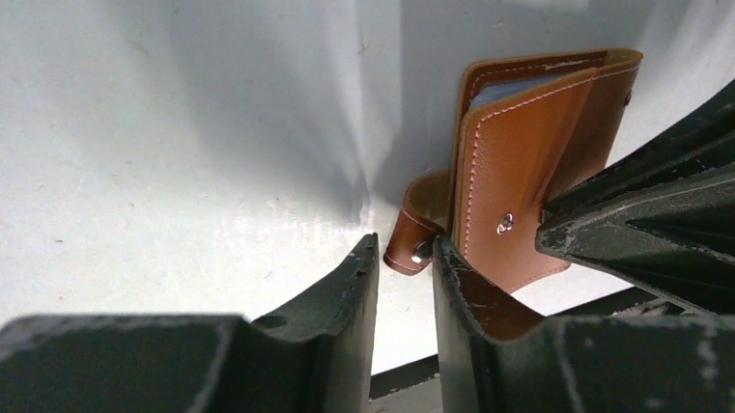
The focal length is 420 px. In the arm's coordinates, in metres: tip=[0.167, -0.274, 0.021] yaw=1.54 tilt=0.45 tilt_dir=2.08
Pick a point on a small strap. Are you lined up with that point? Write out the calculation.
Small strap: at (423, 211)
Going straight down, the gripper lands at: (399, 234)
Gap right in the image ~ 0.009 m
Gap up in the image ~ 0.008 m
Image right, in the arm's axes = (cos(yaw), sin(yaw)) = (cos(1.54), sin(1.54)) = (0.031, 1.000)
Image up, in the arm's axes = (-sin(yaw), cos(yaw)) = (-1.000, 0.031)
Move = gap right * image right + gap up * image up = 0.009 * (0.031, 1.000) + 0.008 * (-1.000, 0.031) = (-0.008, 0.009) m
Goal = tip + move = (0.167, -0.274) + (-0.008, 0.009) = (0.159, -0.265) m
Distance to move = sqrt((-0.008)**2 + 0.009**2) = 0.012 m
Lined up (within 0.02 m)? 0.012 < 0.02, so yes
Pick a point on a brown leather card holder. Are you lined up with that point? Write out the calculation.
Brown leather card holder: at (542, 102)
Going straight down, the gripper lands at: (399, 234)
Gap right in the image ~ 0.044 m
Gap up in the image ~ 0.048 m
Image right, in the arm's axes = (cos(yaw), sin(yaw)) = (cos(1.54), sin(1.54)) = (0.031, 1.000)
Image up, in the arm's axes = (-sin(yaw), cos(yaw)) = (-1.000, 0.031)
Move = gap right * image right + gap up * image up = 0.044 * (0.031, 1.000) + 0.048 * (-1.000, 0.031) = (-0.047, 0.045) m
Goal = tip + move = (0.167, -0.274) + (-0.047, 0.045) = (0.120, -0.229) m
Distance to move = sqrt((-0.047)**2 + 0.045**2) = 0.065 m
Lined up (within 0.02 m)? 0.065 >= 0.02, so no
